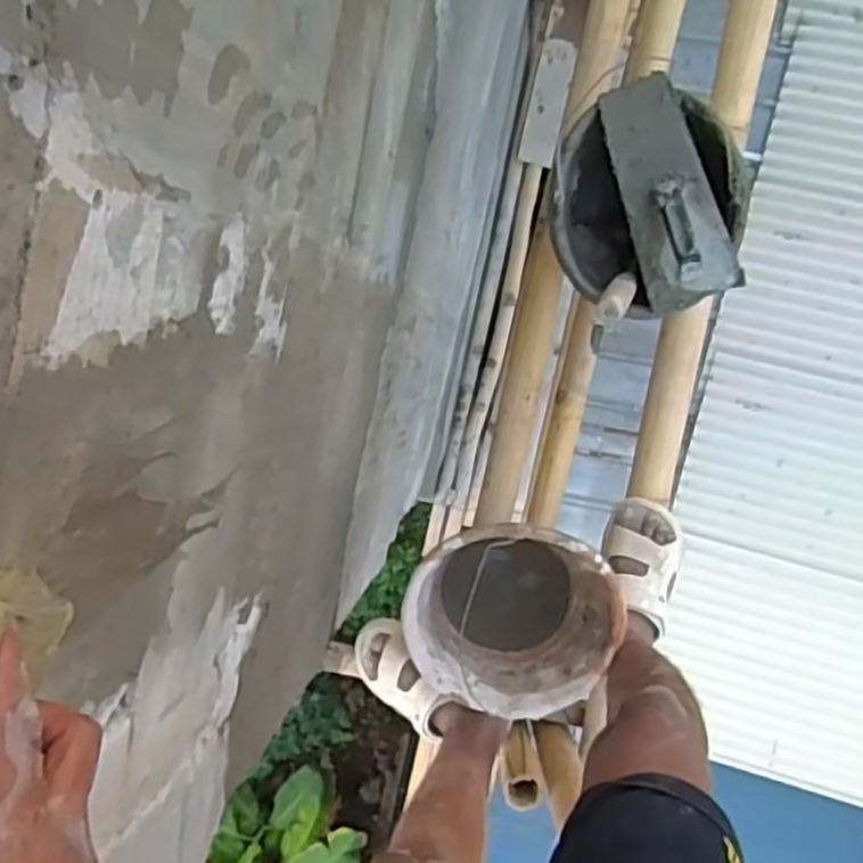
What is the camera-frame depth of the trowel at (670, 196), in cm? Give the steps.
Edges: (636, 80), (699, 301)
Actual span across the line of sight ~ 28.9 cm
Span in the image = sqrt((699 - 636)**2 + (301 - 80)**2) = 230 px
Focal length ~ 850 px
Distance = focal length * actual span / span in the image = 850 * 28.9 / 230 = 106.8 cm
